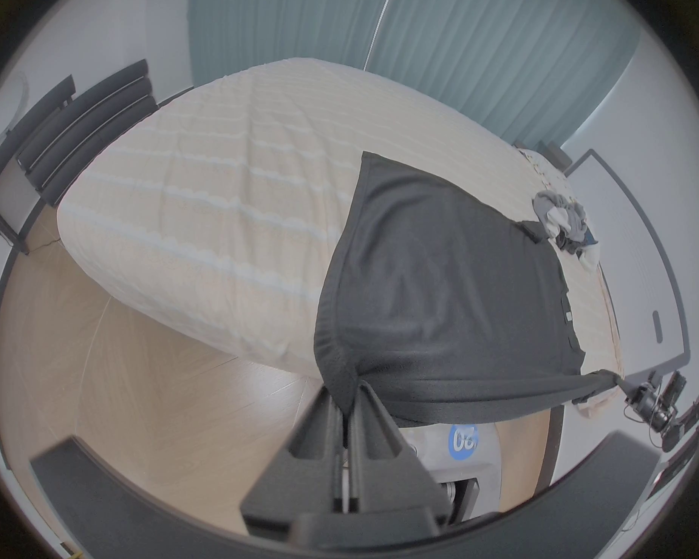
The distance between the lens and the surface at 387,145 is 0.373 metres.
The distance between the lens and the surface at 390,220 is 0.265 metres.
The distance between the lens and the surface at 310,117 is 0.354 metres.
The distance between the lens and the surface at 438,338 is 0.205 metres.
